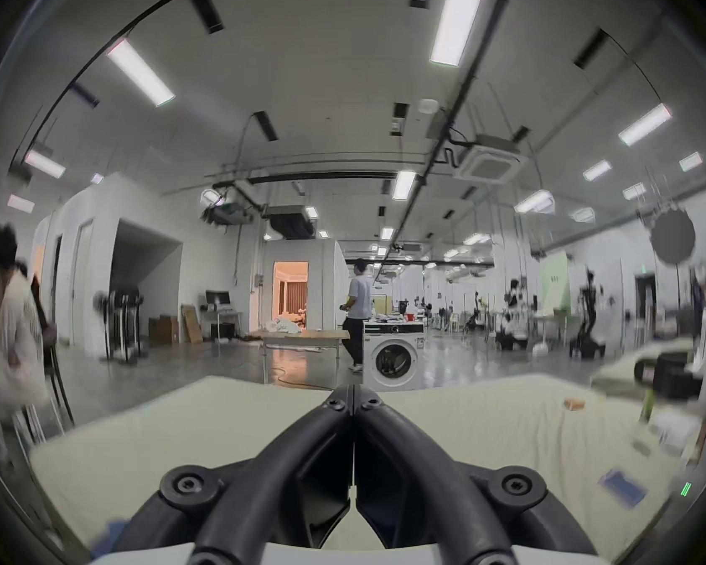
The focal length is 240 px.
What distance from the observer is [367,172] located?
4.842 metres

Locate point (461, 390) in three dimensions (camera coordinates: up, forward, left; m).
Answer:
(-0.560, 1.065, -0.564)

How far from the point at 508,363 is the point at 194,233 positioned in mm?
7451

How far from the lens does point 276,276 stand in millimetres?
7630

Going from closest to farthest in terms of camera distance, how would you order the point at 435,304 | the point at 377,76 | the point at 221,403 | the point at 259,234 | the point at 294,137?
the point at 221,403, the point at 377,76, the point at 294,137, the point at 259,234, the point at 435,304

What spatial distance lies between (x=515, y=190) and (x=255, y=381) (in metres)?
9.204

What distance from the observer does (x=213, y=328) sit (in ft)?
18.157

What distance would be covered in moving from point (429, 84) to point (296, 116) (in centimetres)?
315.7

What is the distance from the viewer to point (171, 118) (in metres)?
3.863

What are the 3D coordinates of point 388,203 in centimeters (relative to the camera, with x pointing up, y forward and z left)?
(325.9, 932.9, -146.1)

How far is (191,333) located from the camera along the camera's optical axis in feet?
15.381

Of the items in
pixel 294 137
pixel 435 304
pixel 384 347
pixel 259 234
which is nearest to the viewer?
pixel 384 347

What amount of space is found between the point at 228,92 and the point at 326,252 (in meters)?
5.345

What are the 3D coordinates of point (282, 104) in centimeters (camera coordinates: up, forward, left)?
(405.6, 425.4, 160.4)

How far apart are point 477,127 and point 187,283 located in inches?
318.35

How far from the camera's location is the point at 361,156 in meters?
6.328

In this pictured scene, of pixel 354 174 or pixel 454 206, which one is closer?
pixel 354 174

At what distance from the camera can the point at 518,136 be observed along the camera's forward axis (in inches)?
175.95

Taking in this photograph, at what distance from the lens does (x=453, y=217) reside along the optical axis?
9.536 meters

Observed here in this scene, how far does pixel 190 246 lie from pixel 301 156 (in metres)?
4.050

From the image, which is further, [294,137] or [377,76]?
[294,137]

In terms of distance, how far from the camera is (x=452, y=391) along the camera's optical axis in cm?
107.6
